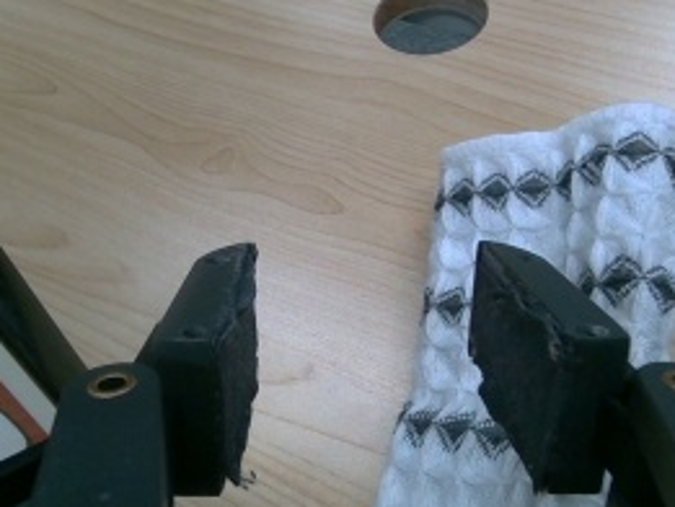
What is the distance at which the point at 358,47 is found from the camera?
0.806 ft

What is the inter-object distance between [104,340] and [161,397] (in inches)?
5.72

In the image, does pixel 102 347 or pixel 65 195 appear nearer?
pixel 102 347

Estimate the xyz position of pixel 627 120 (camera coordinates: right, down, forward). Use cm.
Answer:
(7.1, -3.3, 14.0)

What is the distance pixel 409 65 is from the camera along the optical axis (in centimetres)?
23.5

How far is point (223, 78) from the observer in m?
0.251

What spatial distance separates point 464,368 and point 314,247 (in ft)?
0.240

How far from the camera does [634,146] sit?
0.448 ft

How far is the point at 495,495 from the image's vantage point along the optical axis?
0.421ft

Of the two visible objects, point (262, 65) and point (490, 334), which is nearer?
point (490, 334)

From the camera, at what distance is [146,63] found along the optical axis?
0.872ft

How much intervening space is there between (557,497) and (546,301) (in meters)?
0.050

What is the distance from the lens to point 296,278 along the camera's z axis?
19.6 cm

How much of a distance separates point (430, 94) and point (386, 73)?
22 millimetres

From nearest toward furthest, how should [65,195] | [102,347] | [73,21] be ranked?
[102,347]
[65,195]
[73,21]

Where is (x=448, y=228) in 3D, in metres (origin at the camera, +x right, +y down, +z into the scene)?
(0.033, -0.007, 0.169)

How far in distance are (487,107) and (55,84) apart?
204 millimetres

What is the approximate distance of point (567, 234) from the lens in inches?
5.70

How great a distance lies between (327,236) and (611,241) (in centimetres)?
9.8

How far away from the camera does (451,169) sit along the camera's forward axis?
174 mm

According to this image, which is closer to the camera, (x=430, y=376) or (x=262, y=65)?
(x=430, y=376)

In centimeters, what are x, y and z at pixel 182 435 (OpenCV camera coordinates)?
(-2.0, 2.4, 7.3)

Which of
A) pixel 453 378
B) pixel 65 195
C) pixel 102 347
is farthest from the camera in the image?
pixel 65 195
